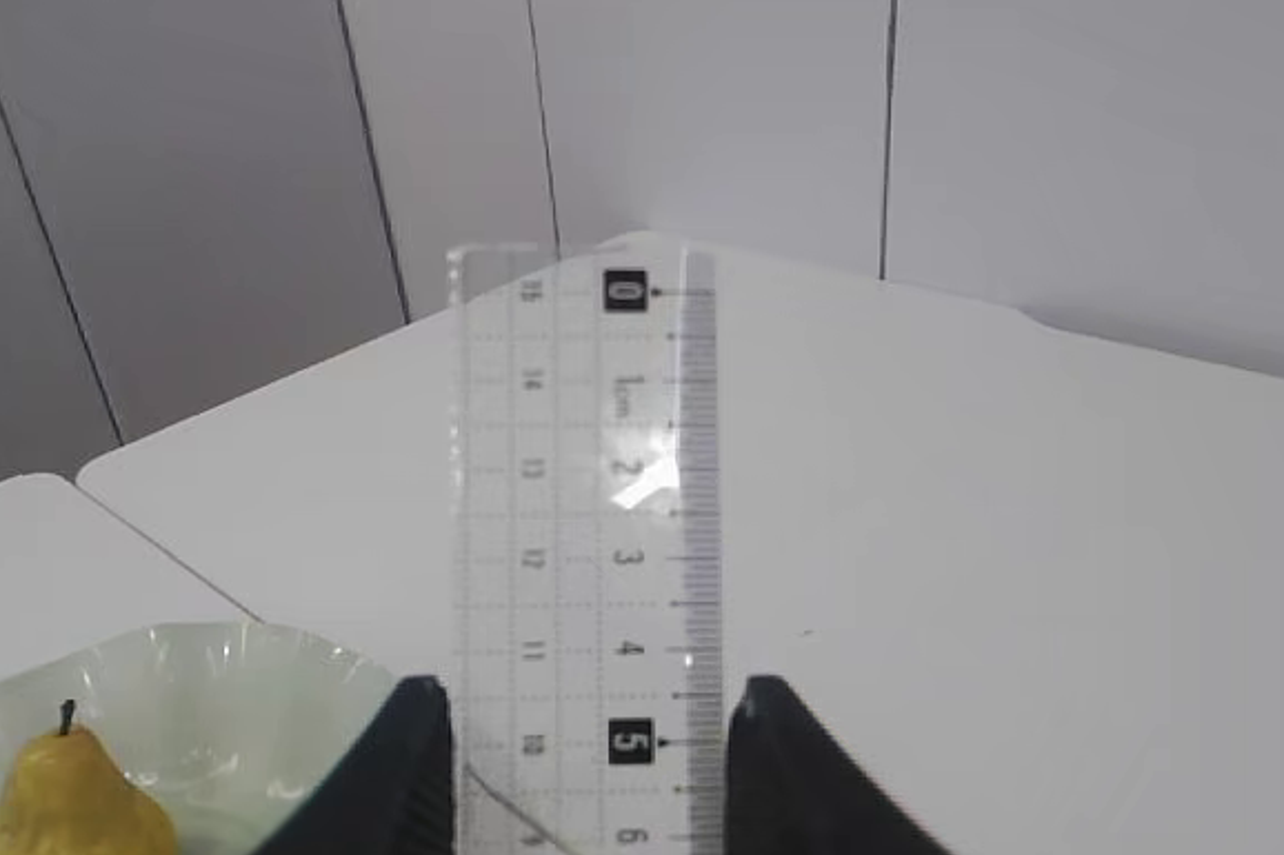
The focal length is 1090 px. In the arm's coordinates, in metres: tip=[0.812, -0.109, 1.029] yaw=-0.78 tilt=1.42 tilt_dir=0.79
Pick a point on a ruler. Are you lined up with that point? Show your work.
Ruler: pixel (589, 634)
Going straight down, the gripper lands at: (584, 708)
Error right in the image: about 0.001 m
Error up in the image: about 0.006 m
Image right, in the arm's axes = (cos(yaw), sin(yaw)) = (cos(-0.78), sin(-0.78)) = (0.711, -0.703)
Image up, in the arm's axes = (-sin(yaw), cos(yaw)) = (0.703, 0.711)
Move = error right * image right + error up * image up = 0.001 * (0.711, -0.703) + 0.006 * (0.703, 0.711) = (0.005, 0.004) m
New position = tip + move = (0.812, -0.109) + (0.005, 0.004) = (0.817, -0.105) m
Length of the move = sqrt(0.005^2 + 0.004^2) = 0.006 m
Lined up (within 0.02 m)? 0.006 < 0.02, so yes
